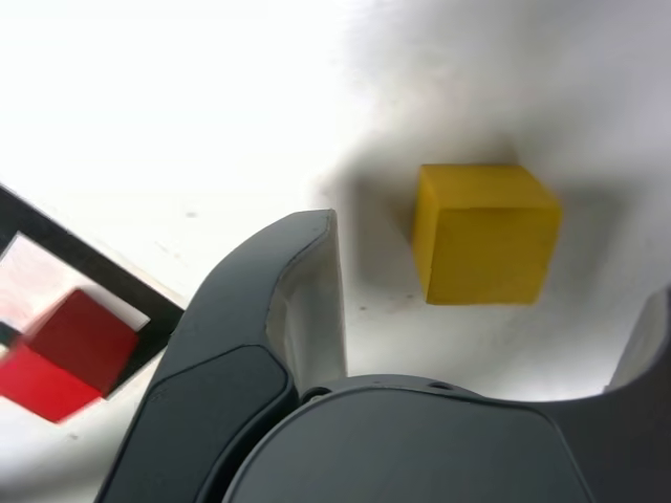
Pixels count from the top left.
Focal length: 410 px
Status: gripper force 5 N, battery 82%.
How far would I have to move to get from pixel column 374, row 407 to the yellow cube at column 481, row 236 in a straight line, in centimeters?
approx. 9.1 centimetres
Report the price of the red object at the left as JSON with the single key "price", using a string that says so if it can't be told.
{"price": "can't tell from the photo"}
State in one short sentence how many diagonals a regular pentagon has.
A regular pentagon has five diagonals.
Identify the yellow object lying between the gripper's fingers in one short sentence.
It is a yellow cube.
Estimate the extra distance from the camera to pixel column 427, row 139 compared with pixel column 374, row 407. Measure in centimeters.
approx. 9.8 centimetres
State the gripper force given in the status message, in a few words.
5 N
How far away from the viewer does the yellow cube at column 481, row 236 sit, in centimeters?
approx. 13.5 centimetres
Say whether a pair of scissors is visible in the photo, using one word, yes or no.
No
